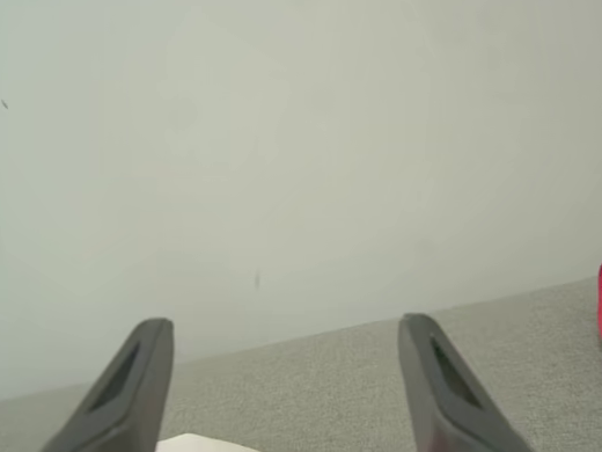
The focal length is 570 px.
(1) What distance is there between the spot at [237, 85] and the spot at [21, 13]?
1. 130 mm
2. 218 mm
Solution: 2
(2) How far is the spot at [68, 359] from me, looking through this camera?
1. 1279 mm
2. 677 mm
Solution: 2
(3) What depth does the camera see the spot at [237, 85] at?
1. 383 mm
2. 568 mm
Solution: 2
